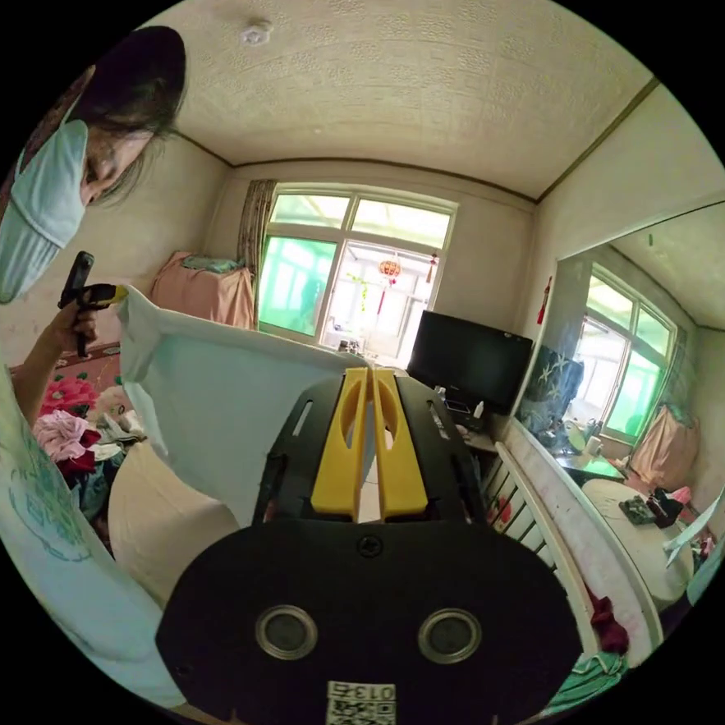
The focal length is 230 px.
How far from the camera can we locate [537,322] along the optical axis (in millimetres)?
1177

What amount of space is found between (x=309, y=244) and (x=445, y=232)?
1.196 meters

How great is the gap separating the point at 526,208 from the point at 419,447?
2148mm

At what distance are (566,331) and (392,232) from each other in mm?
1487

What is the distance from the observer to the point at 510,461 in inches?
40.70

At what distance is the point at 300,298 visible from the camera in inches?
81.75

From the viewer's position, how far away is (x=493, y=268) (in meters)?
1.467

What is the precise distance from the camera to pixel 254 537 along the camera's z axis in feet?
0.142

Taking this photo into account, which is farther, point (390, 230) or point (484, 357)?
point (390, 230)

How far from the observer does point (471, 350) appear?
1405 millimetres

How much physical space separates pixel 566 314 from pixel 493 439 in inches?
35.17

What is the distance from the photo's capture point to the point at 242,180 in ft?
6.152

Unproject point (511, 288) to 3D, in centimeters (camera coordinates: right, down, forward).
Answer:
(109.2, -54.9, 143.9)

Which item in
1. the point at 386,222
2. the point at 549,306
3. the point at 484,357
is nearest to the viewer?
the point at 549,306

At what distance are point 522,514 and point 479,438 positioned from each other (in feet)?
1.926

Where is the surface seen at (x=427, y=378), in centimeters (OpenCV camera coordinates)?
(46.2, 11.5, 160.6)

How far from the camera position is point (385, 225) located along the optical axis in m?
1.756

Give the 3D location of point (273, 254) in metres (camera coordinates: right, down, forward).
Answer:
(-0.890, -1.075, 2.064)

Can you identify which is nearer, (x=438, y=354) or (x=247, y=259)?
(x=438, y=354)

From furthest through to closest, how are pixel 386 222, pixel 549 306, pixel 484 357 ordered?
pixel 386 222
pixel 484 357
pixel 549 306

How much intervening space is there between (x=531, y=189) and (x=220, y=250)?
2.910 metres

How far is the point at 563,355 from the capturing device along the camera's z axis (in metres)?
0.888

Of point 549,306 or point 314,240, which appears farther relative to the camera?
point 314,240
